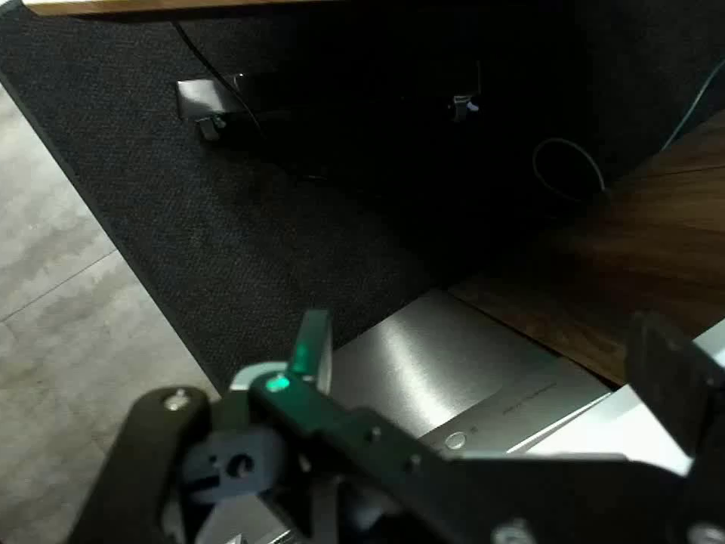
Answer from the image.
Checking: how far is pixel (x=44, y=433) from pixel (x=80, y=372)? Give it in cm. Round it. 16 cm
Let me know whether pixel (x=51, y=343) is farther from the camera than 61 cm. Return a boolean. true
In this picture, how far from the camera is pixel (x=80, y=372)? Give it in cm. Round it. 126 cm
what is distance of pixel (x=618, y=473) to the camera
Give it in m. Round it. 0.09 m
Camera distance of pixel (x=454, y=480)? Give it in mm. 79 mm
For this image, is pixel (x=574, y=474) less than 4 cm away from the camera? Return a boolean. false
